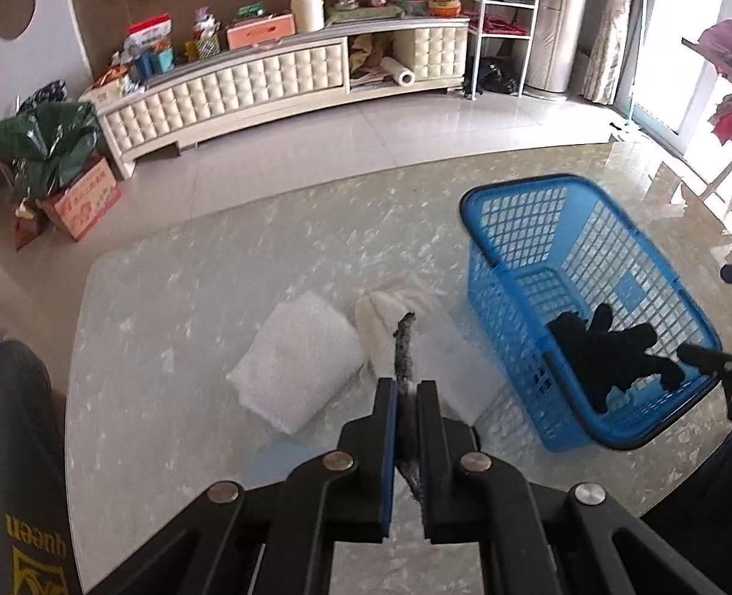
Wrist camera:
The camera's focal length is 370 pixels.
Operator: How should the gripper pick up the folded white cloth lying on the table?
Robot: Pinch a raised fold or edge of the cloth gently and lift it straight up.
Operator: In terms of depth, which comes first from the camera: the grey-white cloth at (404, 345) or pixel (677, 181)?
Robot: the grey-white cloth at (404, 345)
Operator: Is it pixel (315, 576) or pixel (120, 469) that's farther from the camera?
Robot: pixel (120, 469)
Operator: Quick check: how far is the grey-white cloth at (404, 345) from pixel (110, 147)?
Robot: 172.0 centimetres
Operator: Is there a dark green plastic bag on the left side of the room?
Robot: Yes, a dark green plastic bag is on the left side, by a cardboard box.
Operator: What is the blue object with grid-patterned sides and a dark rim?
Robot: It is a plastic basket.
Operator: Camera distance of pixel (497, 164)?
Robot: 56.4 centimetres
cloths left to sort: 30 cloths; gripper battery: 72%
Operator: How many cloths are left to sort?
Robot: 30 cloths
